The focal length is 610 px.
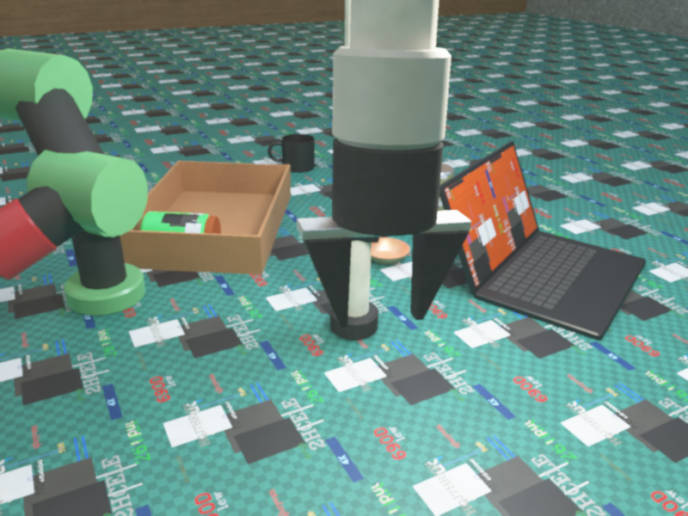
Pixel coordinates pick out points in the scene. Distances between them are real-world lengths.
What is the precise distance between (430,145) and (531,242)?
37.57 inches

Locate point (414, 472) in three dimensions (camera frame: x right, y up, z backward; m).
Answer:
(0.080, -0.245, -0.700)

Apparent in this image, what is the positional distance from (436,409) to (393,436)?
0.077 metres

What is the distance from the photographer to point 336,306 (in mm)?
352

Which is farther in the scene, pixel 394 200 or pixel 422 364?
pixel 422 364

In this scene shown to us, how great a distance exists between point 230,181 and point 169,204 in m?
0.153

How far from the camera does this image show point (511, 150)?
1.207m

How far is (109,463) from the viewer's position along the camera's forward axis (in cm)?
70.4

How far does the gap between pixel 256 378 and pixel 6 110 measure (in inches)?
19.02

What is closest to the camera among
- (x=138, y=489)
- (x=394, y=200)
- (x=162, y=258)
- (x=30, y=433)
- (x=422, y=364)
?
(x=394, y=200)

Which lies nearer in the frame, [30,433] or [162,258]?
[30,433]

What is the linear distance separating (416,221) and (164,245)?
2.762ft

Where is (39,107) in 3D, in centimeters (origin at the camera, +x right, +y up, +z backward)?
(-37.9, 18.7, -76.3)

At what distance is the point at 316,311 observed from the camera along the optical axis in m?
0.995

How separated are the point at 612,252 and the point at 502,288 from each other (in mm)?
283

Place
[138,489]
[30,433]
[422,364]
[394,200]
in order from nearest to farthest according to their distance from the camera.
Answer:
1. [394,200]
2. [138,489]
3. [30,433]
4. [422,364]

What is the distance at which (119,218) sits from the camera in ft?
2.435

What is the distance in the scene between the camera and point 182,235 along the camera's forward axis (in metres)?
1.073

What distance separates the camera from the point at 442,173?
126.8 cm

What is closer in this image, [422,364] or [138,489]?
[138,489]

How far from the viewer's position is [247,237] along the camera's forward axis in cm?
106.8

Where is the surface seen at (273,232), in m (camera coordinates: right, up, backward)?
(-0.138, 0.050, -1.211)

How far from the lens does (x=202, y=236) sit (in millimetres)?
1071
